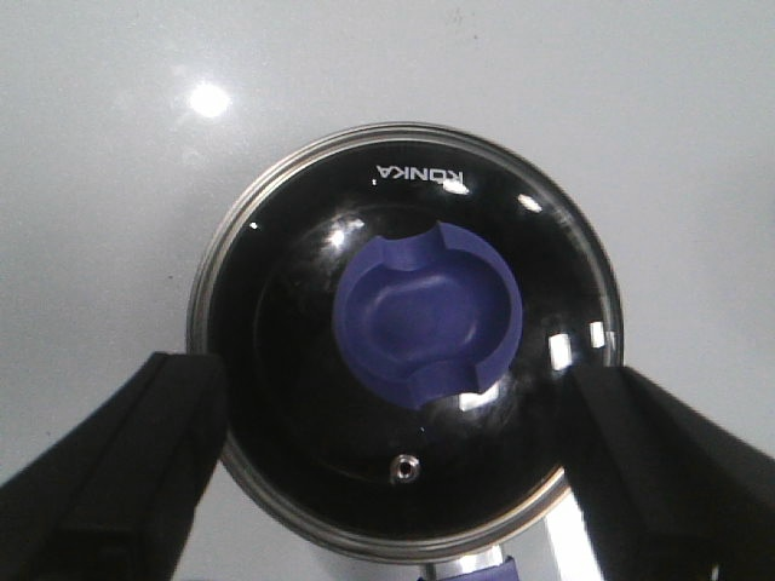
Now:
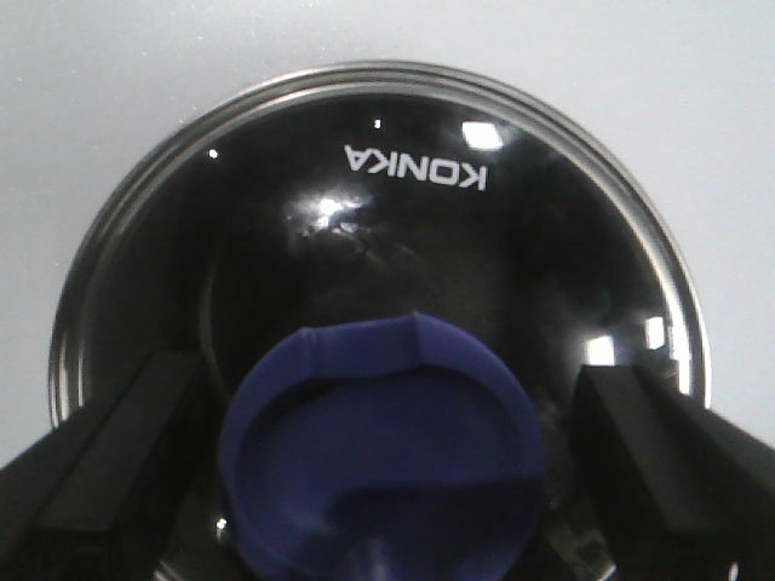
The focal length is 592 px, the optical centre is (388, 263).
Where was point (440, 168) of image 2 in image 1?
[435, 174]
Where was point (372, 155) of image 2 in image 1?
[393, 169]
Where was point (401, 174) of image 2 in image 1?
[412, 178]
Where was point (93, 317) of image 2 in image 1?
[219, 288]
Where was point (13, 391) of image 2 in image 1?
hidden
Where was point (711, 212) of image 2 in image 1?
[615, 231]
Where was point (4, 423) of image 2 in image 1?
hidden
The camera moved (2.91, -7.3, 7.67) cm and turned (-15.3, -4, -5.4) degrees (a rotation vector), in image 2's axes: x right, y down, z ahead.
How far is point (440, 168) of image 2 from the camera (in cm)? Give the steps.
Match in image 1: (435, 174)
Lens distortion: small
Without the rotation = (435, 174) rotated by (15.3, 4, 5.4) degrees = (499, 7)
Shift in y = 7 - 168 = -161 px
Pixels from centre = 7 - 263 = -256 px
Depth = (focal length * move down - pixels from centre * move ahead) / shift = (592 * (-7.3) - (-256) * 7.67) / (-161) = (-4321.6 - (-1963.52)) / (-161) = -2358.08 / (-161) = 14.6 cm
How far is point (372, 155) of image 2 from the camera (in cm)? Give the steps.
Match in image 1: (393, 169)
Lens distortion: small
Without the rotation = (393, 169) rotated by (15.3, 4, 5.4) degrees = (454, -2)
Shift in y = -2 - 155 = -157 px
Pixels from centre = -2 - 263 = -265 px
Depth = (focal length * move down - pixels from centre * move ahead) / shift = (592 * (-7.3) - (-265) * 7.67) / (-157) = (-4321.6 - (-2032.55)) / (-157) = -2289.05 / (-157) = 14.6 cm
